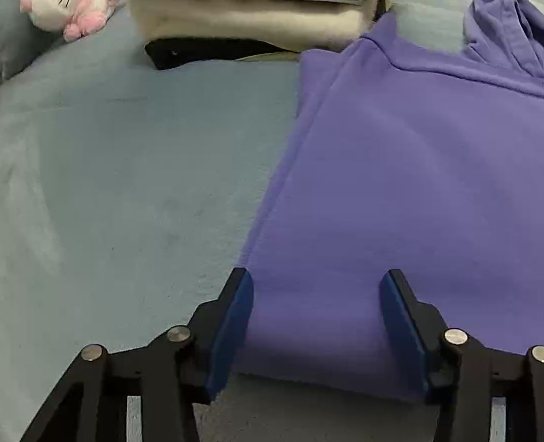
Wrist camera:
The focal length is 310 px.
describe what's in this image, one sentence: A purple garment lies spread on a grey-green surface with dark gripper fingers at its lower edge, and folded cream and black fabric plus part of a pink and white plush toy are at the top.
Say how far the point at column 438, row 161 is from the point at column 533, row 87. Best guess: 153 millimeters.
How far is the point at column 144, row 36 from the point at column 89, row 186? Somewhere around 206 millimeters.
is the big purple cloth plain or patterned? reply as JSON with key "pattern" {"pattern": "plain"}
